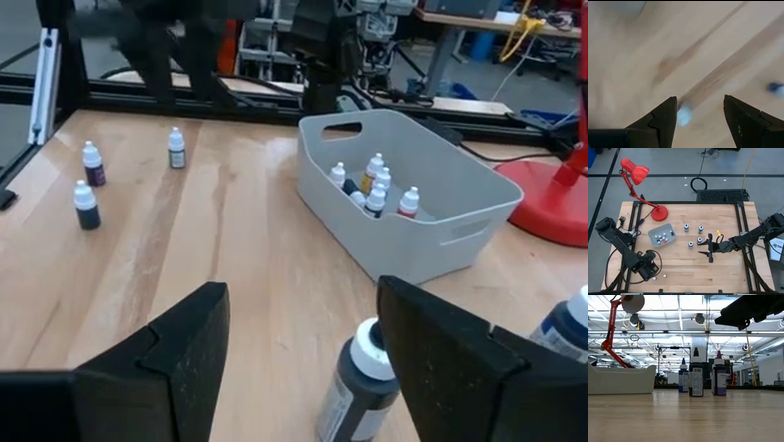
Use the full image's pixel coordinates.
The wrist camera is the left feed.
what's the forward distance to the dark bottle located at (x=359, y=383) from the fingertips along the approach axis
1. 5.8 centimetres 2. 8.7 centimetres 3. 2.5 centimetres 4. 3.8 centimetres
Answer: 1
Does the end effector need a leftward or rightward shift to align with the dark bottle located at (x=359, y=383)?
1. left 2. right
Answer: 2
